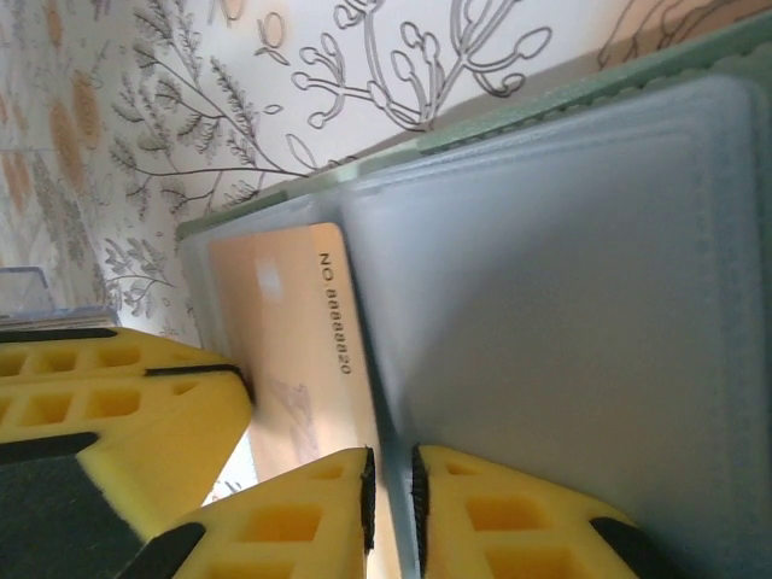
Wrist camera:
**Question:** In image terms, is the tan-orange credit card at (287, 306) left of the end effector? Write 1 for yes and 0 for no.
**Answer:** 1

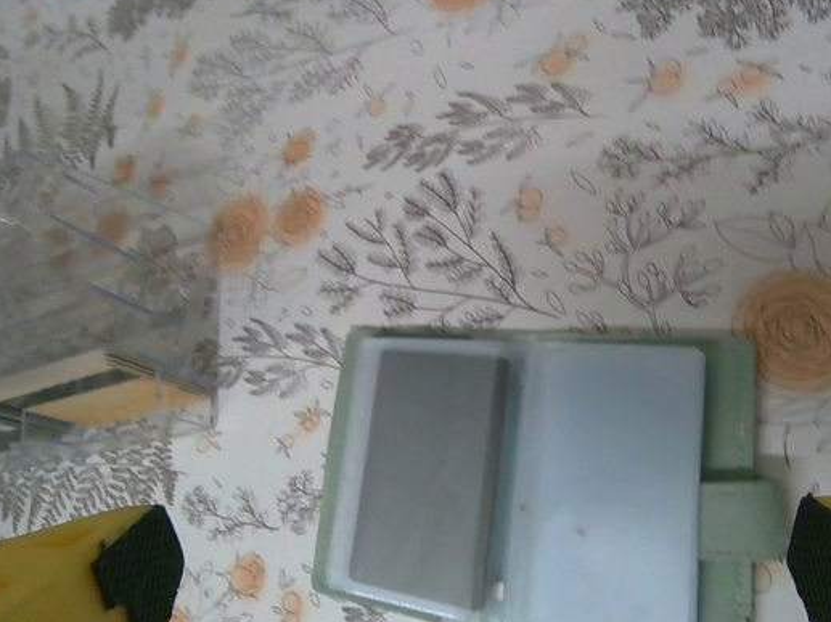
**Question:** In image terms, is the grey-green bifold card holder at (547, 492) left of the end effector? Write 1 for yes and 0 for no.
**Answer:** 0

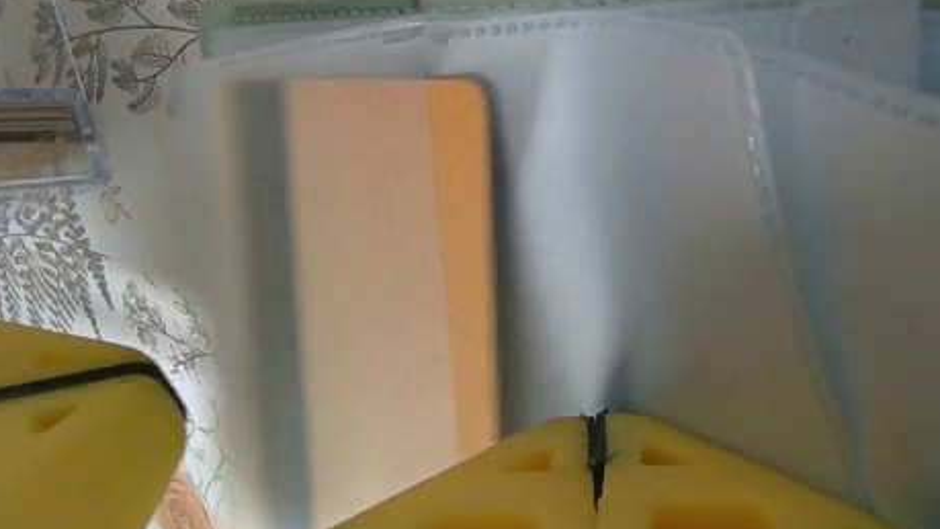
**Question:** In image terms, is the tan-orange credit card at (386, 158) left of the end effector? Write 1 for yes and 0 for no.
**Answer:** 1

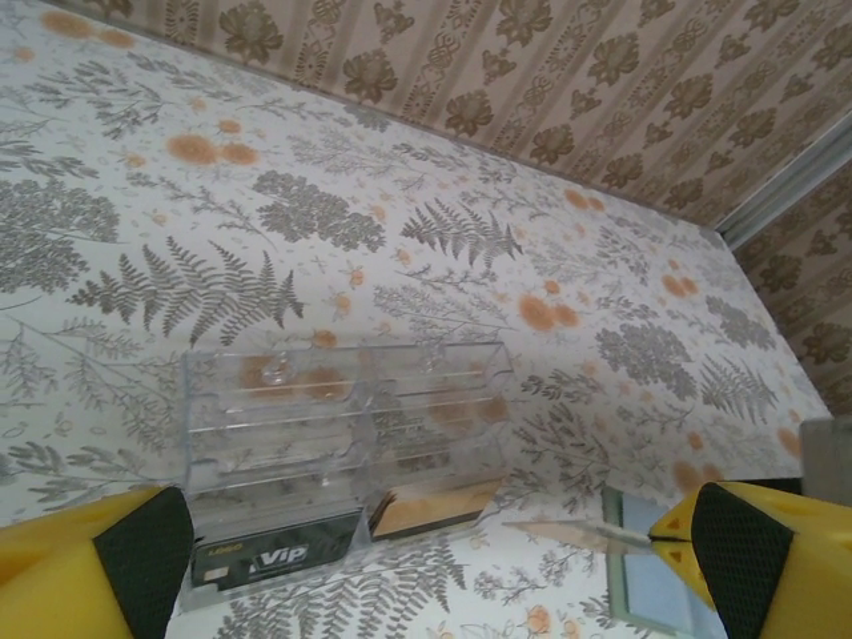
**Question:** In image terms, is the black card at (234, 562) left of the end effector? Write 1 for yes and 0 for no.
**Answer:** 1

